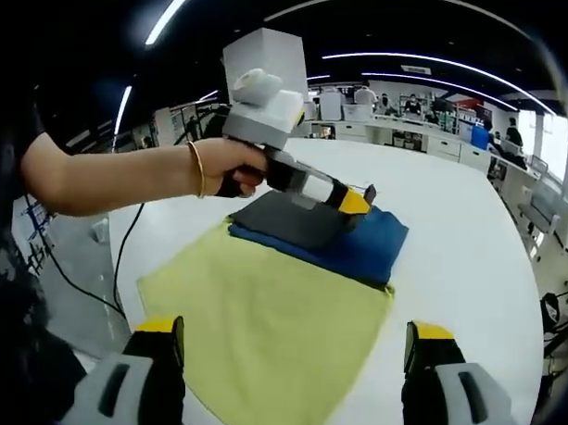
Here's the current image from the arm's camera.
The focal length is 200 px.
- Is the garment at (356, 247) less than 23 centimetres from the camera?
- no
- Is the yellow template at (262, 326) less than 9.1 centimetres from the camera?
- no
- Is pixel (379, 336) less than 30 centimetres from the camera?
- yes
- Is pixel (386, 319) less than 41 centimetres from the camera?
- yes
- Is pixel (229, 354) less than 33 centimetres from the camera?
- yes
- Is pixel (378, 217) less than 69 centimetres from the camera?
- yes
